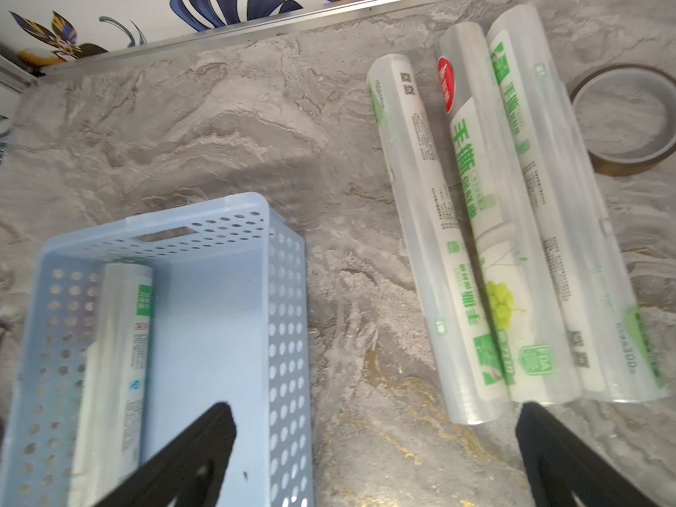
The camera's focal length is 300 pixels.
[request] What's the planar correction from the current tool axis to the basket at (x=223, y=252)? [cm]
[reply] 17.7 cm to the left, then 6.1 cm down
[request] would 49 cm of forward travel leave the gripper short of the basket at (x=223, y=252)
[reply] No
